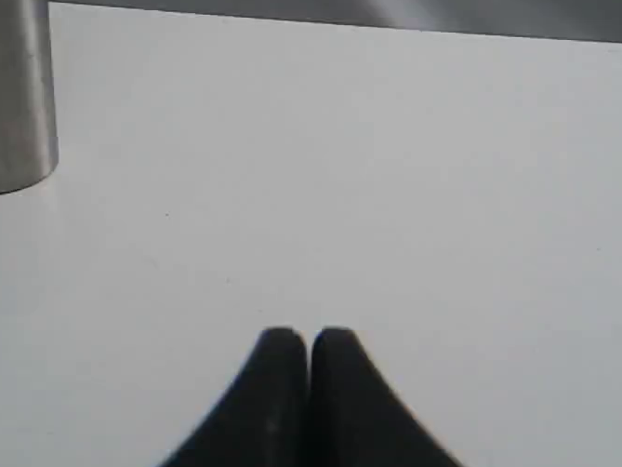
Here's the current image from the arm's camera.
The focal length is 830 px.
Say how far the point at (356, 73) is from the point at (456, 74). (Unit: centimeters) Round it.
About 8 centimeters.
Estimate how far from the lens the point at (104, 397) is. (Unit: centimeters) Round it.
I'd estimate 35 centimeters.
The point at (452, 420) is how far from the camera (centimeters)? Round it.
Roughly 35 centimeters from the viewpoint.
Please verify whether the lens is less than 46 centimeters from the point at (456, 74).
No
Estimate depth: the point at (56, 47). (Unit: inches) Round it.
Somewhere near 24 inches.
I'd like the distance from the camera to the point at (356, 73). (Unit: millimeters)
Approximately 616 millimeters.
